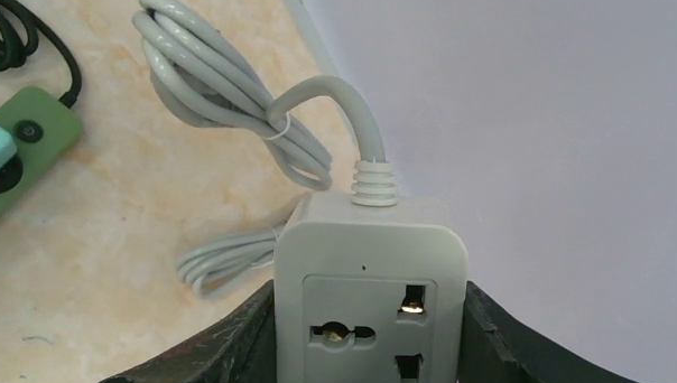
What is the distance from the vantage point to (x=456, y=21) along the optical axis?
1.367ft

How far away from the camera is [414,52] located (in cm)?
46.6

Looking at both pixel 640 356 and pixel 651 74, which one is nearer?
pixel 651 74

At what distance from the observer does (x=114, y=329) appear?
0.407 meters

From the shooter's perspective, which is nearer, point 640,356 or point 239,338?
point 239,338

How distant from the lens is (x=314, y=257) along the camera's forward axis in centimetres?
12.1

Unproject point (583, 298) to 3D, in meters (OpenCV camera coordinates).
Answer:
(0.241, 0.105, 0.450)

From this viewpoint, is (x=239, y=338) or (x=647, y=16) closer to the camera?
(x=239, y=338)

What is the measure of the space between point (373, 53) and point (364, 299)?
0.423 meters

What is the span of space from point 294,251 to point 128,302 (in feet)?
1.129

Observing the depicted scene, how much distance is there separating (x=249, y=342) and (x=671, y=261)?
392 mm

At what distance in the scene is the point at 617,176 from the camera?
14.52 inches

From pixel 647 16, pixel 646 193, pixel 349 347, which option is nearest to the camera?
pixel 349 347

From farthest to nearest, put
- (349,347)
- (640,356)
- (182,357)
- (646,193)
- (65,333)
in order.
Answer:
(640,356)
(65,333)
(646,193)
(349,347)
(182,357)

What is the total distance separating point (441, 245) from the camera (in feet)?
0.388

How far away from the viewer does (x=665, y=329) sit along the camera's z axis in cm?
39.6

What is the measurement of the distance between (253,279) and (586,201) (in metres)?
0.313

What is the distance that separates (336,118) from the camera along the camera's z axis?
543 millimetres

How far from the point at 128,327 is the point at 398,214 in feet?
1.177

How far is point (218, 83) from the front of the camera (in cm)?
15.5

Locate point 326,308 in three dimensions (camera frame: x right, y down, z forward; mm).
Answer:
(-3, 30, 124)

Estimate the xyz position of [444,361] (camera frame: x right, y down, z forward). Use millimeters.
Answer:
(28, 45, 124)

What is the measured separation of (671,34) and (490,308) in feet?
0.958
